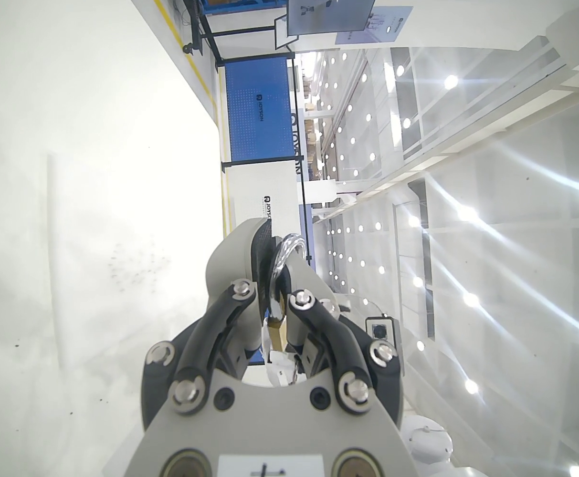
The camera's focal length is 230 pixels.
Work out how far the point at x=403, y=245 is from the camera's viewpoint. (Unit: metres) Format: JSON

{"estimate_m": 7.83}

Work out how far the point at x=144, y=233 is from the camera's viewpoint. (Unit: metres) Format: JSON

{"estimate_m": 0.32}

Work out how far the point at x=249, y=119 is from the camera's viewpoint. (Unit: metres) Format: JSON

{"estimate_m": 3.30}

